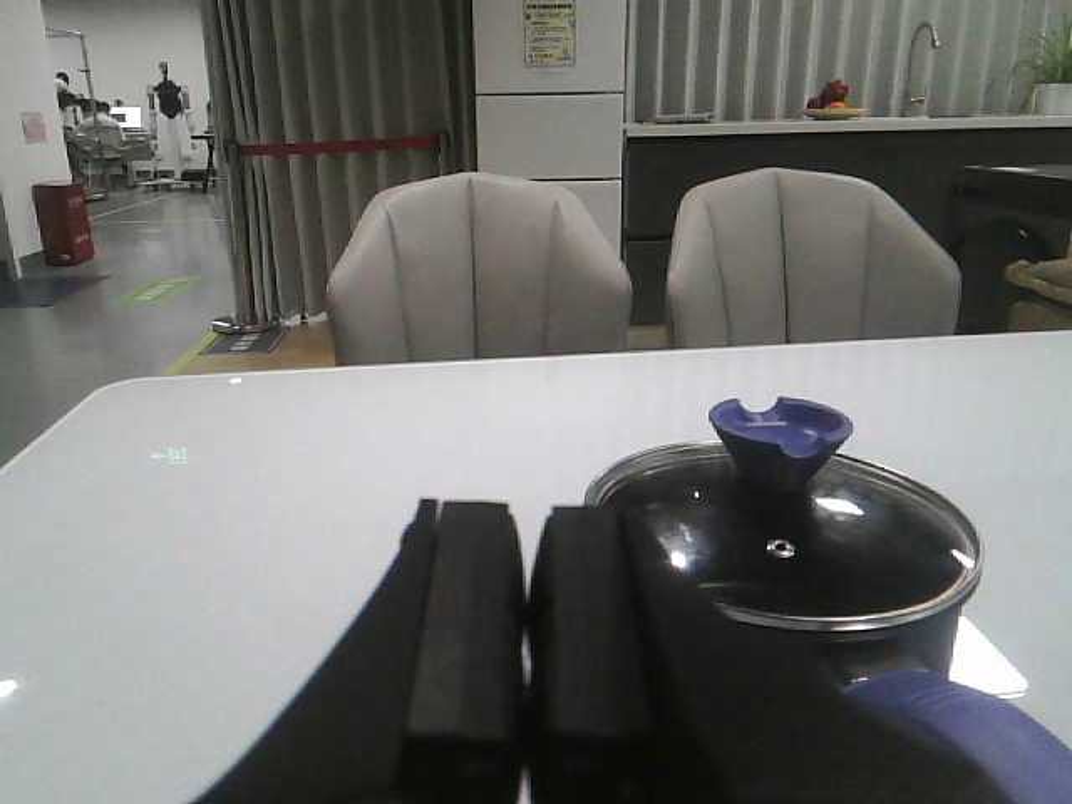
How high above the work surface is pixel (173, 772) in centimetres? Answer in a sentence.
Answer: Its height is 0 cm.
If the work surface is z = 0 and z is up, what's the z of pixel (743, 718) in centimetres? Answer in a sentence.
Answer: It's 23 cm up.
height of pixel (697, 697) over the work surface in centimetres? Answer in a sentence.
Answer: It's 23 cm up.
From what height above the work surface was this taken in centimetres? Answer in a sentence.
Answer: It's 27 cm up.
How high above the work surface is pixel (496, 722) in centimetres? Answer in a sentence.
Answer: Its height is 22 cm.
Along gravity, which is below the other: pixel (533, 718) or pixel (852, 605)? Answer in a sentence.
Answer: Pixel (852, 605) is lower.
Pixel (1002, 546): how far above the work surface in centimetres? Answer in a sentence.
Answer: It's 0 cm up.
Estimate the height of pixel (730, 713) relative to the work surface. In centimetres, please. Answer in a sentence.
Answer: Its height is 23 cm.
